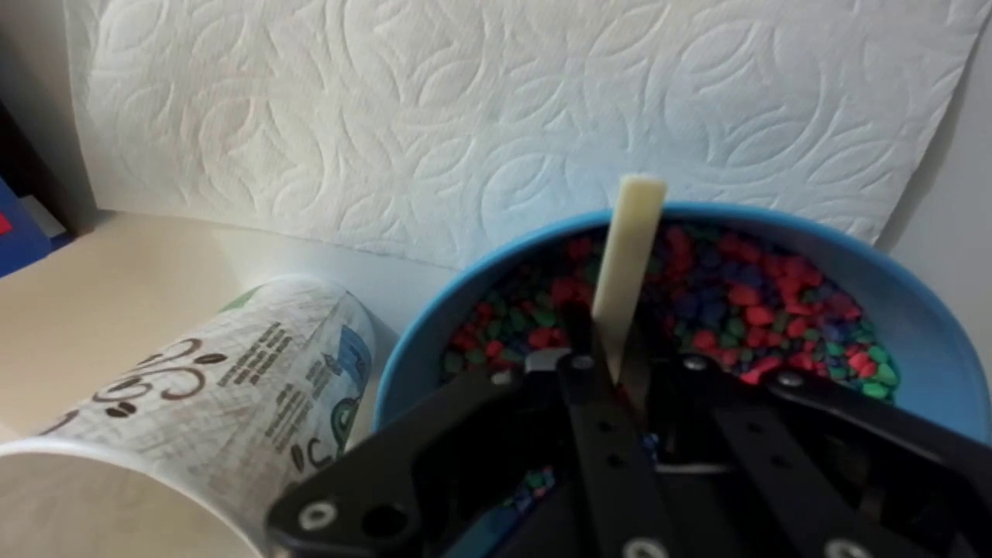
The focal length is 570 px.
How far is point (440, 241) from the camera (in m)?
0.211
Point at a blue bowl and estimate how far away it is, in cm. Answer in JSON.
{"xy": [942, 394], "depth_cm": 15.8}
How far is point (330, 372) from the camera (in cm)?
18.8
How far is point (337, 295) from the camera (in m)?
0.220
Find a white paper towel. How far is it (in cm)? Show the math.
Location: (390, 126)
Endpoints: (79, 133), (931, 133)
Size in the image = 931 - 79 = 852 px
True size: about 28.4 cm
Distance = focal length * true size / size in the image = 570 * 28.4 / 852 = 19.0 cm
